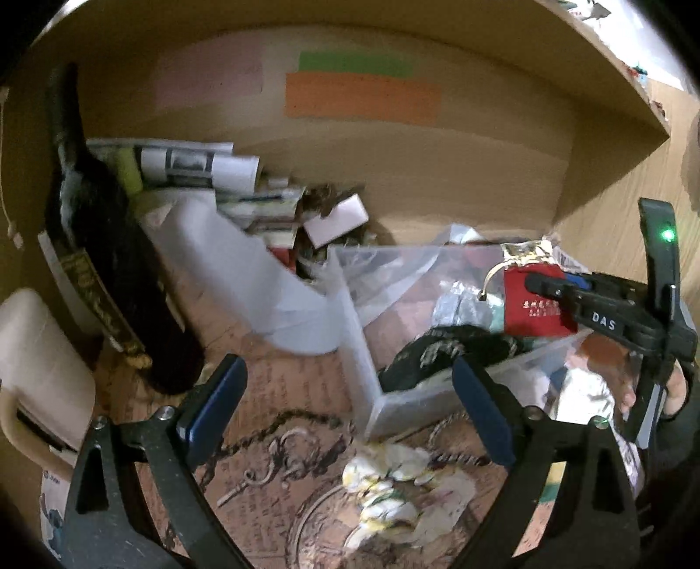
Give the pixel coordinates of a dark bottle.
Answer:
[105,263]

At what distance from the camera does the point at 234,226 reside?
226mm

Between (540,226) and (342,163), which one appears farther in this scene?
(540,226)

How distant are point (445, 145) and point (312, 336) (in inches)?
12.44

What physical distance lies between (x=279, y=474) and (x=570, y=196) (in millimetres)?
623

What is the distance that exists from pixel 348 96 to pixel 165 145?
224mm

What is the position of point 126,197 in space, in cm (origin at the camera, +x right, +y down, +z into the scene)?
(-16.4, -6.3, 13.9)

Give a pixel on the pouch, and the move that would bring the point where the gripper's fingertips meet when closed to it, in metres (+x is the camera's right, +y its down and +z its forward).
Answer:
(532, 302), offset (0.164, -0.017, 0.071)

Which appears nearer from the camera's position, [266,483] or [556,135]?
[266,483]

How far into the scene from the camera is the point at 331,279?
0.796ft

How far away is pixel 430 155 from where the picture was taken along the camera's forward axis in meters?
0.343

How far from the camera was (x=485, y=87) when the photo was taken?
0.914ft

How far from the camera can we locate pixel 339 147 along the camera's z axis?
32.0 centimetres

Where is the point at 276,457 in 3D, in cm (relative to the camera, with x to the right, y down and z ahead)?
(-5.5, 13.0, 16.5)

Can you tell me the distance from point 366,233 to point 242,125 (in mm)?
219

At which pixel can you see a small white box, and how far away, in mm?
(337, 219), 304 mm

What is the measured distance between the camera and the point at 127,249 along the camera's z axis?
140 mm

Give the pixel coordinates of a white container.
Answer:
(40, 363)

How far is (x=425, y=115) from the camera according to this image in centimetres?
30.6

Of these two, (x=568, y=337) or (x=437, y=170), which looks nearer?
(x=568, y=337)

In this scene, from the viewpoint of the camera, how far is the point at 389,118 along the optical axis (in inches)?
11.97
